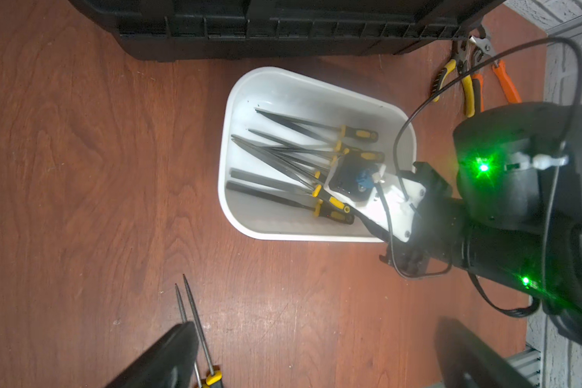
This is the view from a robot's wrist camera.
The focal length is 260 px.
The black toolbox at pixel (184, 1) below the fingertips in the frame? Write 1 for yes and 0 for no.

0.

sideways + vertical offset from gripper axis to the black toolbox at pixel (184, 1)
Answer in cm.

It's 9.4 centimetres left and 11.2 centimetres up.

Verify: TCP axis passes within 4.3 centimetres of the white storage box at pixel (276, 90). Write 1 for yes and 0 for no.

0

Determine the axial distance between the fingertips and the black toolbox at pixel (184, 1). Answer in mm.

154 millimetres from the fingertips.

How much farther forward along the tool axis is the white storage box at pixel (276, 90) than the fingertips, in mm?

255 millimetres more.

